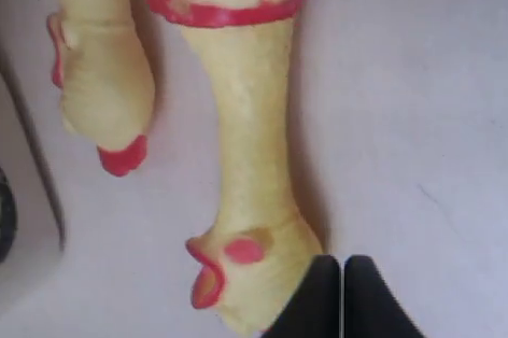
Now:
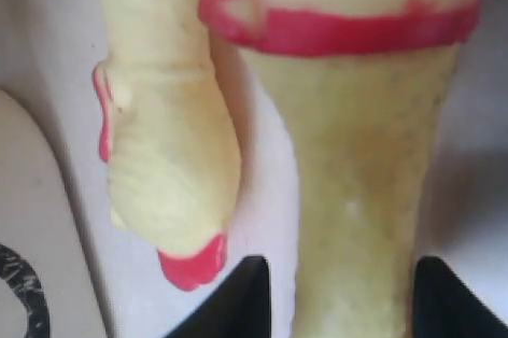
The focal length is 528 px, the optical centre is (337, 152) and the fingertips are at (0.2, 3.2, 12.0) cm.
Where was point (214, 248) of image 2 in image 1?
[138, 144]
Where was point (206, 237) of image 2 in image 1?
[132, 137]
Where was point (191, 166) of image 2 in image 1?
[121, 89]
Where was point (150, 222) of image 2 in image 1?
[93, 125]
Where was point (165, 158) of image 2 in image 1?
[103, 83]
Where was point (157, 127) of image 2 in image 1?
[97, 62]
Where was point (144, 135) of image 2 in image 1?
[88, 66]
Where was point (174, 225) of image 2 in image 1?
[111, 128]
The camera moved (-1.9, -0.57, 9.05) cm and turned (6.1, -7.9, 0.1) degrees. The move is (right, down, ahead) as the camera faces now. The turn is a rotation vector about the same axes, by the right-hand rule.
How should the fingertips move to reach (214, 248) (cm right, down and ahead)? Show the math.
Match in image 1: (138, 144)
Lens distortion: small
Corrected for the turn = (138, 144) rotated by (-6.1, 7.9, -0.1) degrees = (217, 200)
Shift in y = 200 - 248 = -48 px
Pixels from centre = 200 - 152 = 48 px
Depth = (focal length · move down - pixels from centre · move ahead) / shift = (528 · (-0.57) - 48 · 9.05) / (-48) = (-300.96 - 434.4) / (-48) = -735.36 / (-48) = 15.3 cm
Right of the camera = (x - centre x) · depth / focal length = (214 - 337) · 15.3 / 528 = -3.6 cm
Down from the camera = (y - centre y) · depth / focal length = (248 - 152) · 15.3 / 528 = 2.8 cm
From the fingertips = (right, down, depth) - fingertips = (-3.6, 2.8, 15.3) - (0.2, 3.2, 12.0) = (-3.8, -0.4, 3.3) cm
Between the fingers? no
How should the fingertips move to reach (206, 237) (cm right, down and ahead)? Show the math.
Match in image 1: (132, 137)
Lens distortion: small
Corrected for the turn = (132, 137) rotated by (-6.1, 7.9, -0.1) degrees = (212, 193)
Shift in y = 193 - 237 = -44 px
Pixels from centre = 193 - 152 = 41 px
Depth = (focal length · move down - pixels from centre · move ahead) / shift = (528 · (-0.57) - 41 · 9.05) / (-44) = (-300.96 - 371.05) / (-44) = -672.01 / (-44) = 15.3 cm
Right of the camera = (x - centre x) · depth / focal length = (206 - 337) · 15.3 / 528 = -3.8 cm
Down from the camera = (y - centre y) · depth / focal length = (237 - 152) · 15.3 / 528 = 2.5 cm
From the fingertips = (right, down, depth) - fingertips = (-3.8, 2.5, 15.3) - (0.2, 3.2, 12.0) = (-4.0, -0.7, 3.3) cm
Between the fingers? no
